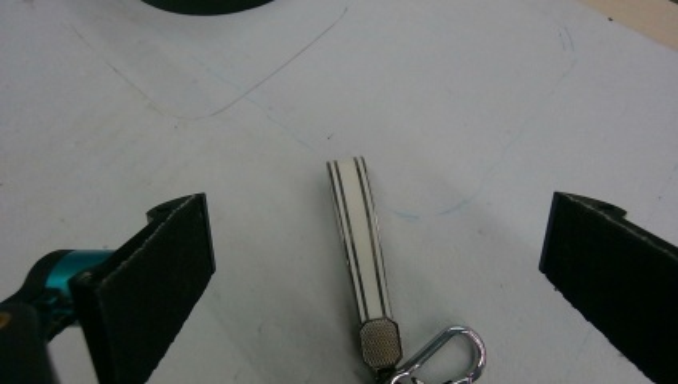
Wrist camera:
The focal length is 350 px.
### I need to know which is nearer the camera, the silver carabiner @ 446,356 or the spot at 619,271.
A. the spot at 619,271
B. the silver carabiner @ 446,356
A

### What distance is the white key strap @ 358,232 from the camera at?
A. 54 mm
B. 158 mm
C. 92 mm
B

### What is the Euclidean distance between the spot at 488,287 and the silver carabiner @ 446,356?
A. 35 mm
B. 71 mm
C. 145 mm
A

